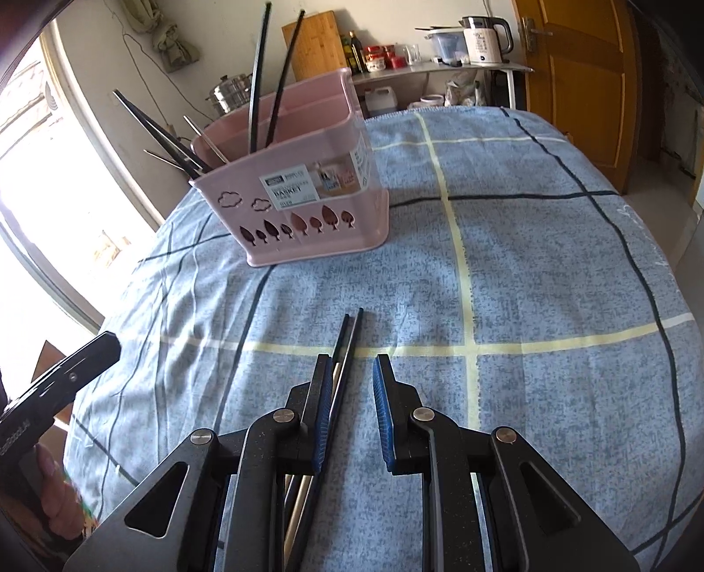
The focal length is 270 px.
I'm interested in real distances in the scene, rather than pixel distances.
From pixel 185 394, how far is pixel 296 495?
132mm

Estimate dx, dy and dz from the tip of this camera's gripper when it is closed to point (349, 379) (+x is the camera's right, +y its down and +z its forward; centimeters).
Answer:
(-0.1, 1.5, 3.2)

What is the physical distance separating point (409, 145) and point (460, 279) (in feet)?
0.827

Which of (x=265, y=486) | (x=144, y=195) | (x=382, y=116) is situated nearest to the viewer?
(x=265, y=486)

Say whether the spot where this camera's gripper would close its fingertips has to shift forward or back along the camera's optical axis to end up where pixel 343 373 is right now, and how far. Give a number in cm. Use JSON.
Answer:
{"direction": "forward", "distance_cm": 3.5}

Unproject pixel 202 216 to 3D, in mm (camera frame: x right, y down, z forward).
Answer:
(-252, -135, 400)

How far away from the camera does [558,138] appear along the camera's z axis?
265 millimetres

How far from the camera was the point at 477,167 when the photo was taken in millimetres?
255

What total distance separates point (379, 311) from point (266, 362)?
0.294ft

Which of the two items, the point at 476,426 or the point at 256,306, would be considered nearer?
the point at 476,426

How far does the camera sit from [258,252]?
256mm

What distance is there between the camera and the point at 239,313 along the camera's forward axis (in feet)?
0.745

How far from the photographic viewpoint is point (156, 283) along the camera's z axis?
0.321 meters

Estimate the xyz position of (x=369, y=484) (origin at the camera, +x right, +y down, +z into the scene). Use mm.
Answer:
(11, 101, 119)

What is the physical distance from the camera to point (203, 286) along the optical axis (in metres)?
0.268

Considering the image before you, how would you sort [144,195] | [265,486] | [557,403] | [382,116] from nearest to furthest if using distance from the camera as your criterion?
[265,486] → [557,403] → [382,116] → [144,195]

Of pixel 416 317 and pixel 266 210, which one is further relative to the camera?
pixel 266 210

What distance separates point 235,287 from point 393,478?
0.703ft

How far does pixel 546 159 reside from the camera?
0.233 m

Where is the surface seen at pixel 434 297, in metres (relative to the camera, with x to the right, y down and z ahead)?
(0.056, 0.001, 0.176)

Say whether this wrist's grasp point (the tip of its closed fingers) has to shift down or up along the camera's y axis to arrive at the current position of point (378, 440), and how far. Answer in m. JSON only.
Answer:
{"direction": "down", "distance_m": 0.043}

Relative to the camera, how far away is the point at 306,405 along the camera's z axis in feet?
0.278

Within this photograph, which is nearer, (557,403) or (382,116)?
(557,403)

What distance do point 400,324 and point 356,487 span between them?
0.105m

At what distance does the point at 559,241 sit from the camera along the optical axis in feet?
0.545

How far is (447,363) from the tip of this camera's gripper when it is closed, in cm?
5.9

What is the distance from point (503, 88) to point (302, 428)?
1.560m
